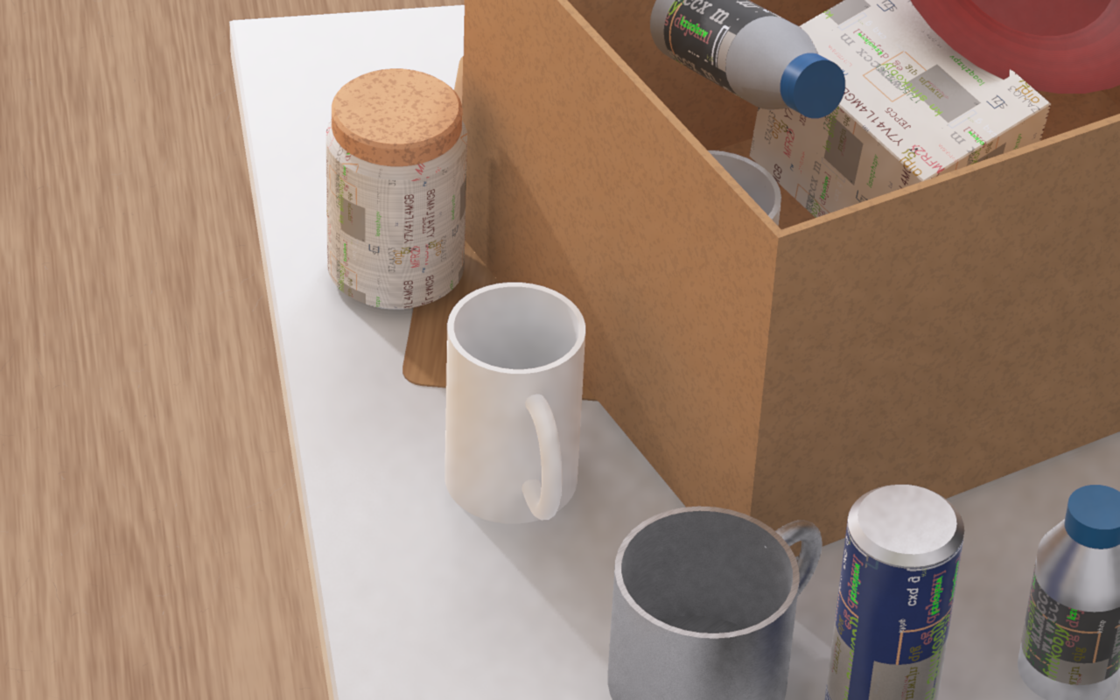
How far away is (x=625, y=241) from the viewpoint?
1727mm

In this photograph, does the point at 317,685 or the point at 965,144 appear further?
the point at 317,685

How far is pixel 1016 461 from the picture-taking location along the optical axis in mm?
1784

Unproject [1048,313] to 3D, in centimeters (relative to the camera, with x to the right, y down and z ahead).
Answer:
(24.3, -1.8, 172.0)

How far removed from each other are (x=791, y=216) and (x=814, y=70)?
246 millimetres

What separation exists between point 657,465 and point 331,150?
239mm

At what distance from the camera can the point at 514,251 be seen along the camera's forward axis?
1.856 m

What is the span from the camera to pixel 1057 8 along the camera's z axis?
1818mm

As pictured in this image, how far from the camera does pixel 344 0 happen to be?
3.646m

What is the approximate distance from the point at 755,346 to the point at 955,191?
0.118 m

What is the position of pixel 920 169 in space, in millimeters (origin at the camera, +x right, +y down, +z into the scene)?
(181, -91, 1736)

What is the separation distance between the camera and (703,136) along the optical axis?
1963 mm

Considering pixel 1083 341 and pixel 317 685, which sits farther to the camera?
pixel 317 685

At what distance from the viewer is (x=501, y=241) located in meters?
1.867

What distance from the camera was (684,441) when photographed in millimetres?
1738

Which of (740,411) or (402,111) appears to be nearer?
(740,411)

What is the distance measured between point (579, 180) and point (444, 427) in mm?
152
